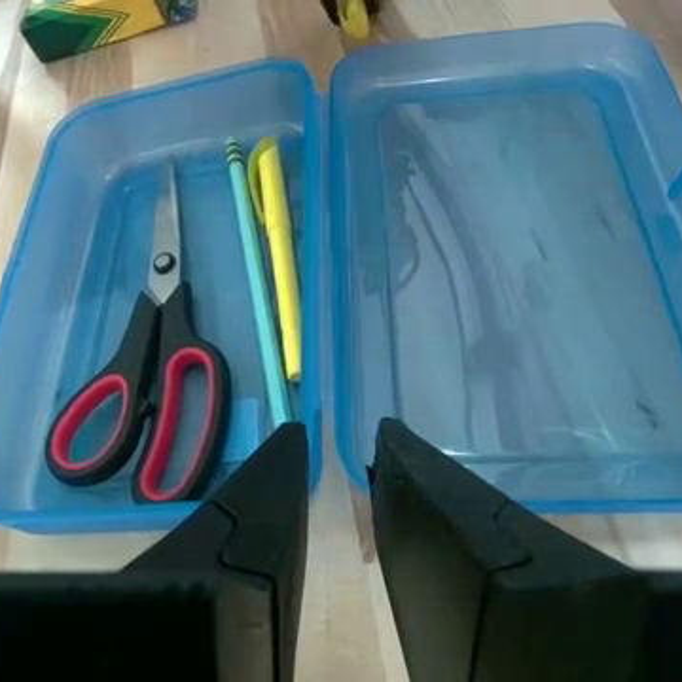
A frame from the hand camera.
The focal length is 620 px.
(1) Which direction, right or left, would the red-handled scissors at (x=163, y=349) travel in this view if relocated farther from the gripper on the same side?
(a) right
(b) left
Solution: b
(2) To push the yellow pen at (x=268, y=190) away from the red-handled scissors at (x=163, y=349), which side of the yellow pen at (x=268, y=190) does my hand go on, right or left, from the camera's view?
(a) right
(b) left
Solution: b
